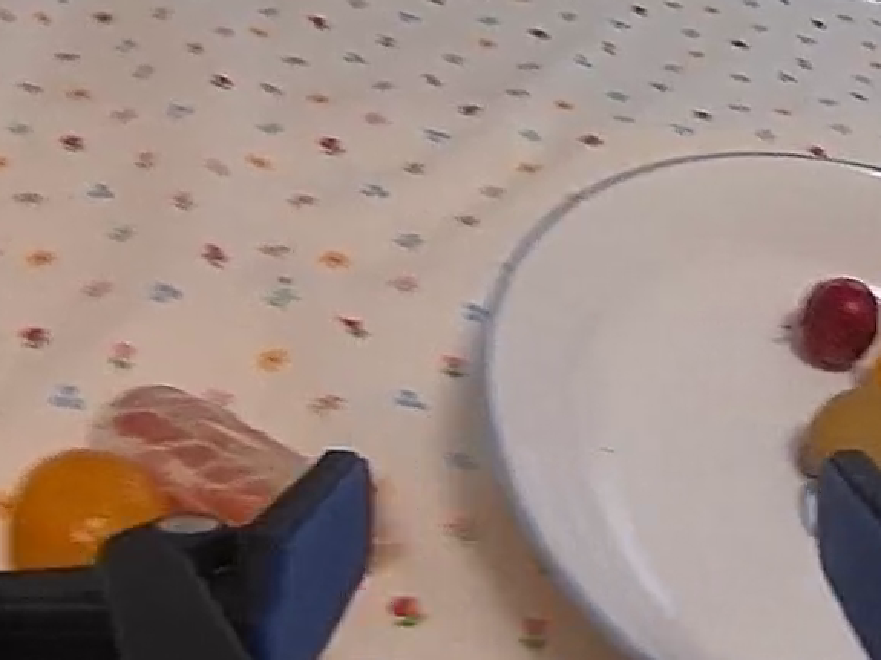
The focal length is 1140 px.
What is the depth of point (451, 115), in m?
0.39
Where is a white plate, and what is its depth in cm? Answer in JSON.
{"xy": [613, 408], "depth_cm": 27.9}
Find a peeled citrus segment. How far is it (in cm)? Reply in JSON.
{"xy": [199, 446], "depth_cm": 23.1}
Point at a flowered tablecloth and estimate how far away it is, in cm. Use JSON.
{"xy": [0, 163], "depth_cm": 32.0}
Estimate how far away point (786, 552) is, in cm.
25.9
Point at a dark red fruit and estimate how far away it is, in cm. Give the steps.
Position in the image: (838, 320)
Opposite edges: (823, 369), (853, 279)
Span in pixels = sqrt((853 - 823)**2 + (369 - 279)**2) = 95 px
Actual span ~ 2.6 cm
Distance from the camera = focal length * actual span / span in pixels = 1140 * 2.6 / 95 = 31.2 cm
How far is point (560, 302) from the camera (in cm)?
27.8
